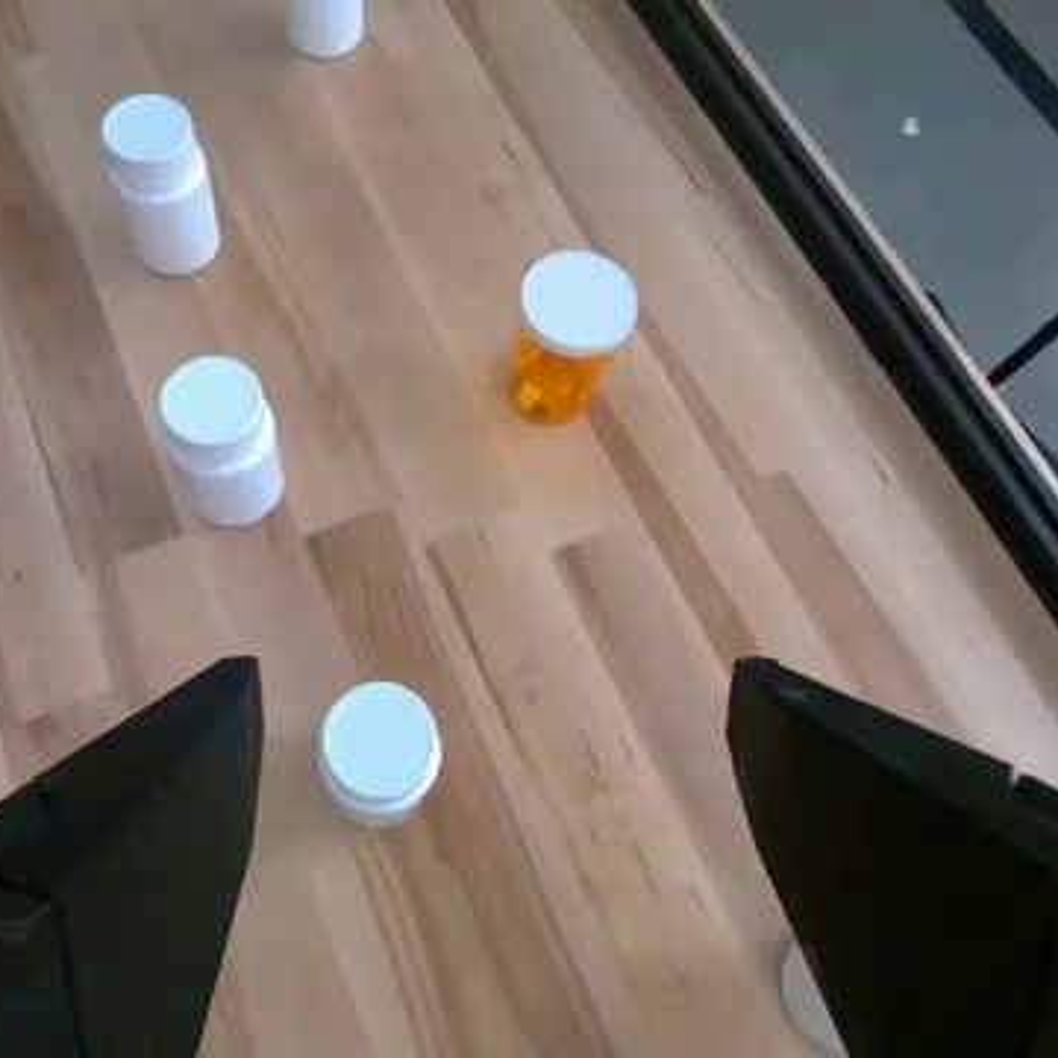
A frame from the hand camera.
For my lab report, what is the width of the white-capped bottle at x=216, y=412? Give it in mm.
38 millimetres
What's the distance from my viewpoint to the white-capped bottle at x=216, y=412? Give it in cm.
33.0 centimetres
